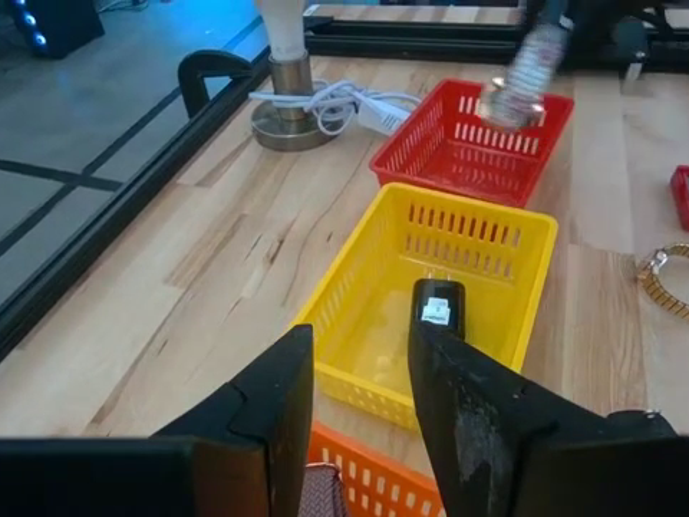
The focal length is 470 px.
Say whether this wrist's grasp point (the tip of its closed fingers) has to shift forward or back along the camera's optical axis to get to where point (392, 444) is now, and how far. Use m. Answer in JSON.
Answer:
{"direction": "forward", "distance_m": 0.145}

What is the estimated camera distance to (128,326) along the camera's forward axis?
1.074ft

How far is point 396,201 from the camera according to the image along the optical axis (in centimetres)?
32.4

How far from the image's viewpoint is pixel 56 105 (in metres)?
2.630

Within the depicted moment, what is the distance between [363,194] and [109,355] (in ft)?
0.782

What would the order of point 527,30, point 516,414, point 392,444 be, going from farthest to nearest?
point 527,30
point 392,444
point 516,414

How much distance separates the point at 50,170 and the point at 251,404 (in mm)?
2530

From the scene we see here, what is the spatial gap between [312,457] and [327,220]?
0.713ft

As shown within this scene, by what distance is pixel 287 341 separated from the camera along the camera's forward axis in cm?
9.3

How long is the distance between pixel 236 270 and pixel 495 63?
1.349 feet

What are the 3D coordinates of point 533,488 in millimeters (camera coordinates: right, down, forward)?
(23, 28, 57)

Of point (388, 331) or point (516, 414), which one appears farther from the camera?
point (388, 331)

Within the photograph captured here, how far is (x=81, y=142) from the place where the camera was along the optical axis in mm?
2297

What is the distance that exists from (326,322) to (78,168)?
226.8 centimetres

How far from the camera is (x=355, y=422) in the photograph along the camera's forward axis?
0.265 m

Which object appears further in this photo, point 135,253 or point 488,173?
point 488,173

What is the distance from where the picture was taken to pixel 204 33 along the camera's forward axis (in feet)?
10.543

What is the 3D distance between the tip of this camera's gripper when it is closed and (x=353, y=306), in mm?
196

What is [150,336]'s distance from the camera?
32.0cm

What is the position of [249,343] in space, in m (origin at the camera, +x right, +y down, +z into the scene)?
(-0.064, 0.057, 0.310)

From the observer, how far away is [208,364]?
301 mm

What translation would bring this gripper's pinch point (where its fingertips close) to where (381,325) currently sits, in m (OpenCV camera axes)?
(0.019, 0.024, 0.199)

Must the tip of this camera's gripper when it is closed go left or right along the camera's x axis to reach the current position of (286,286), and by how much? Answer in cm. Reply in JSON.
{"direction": "left", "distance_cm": 4.8}

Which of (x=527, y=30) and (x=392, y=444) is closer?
(x=392, y=444)

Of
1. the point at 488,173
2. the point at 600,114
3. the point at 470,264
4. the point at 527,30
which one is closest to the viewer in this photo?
the point at 527,30

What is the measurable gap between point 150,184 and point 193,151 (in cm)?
6.9

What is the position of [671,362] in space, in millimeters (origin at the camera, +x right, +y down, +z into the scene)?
(191, 61, 278)
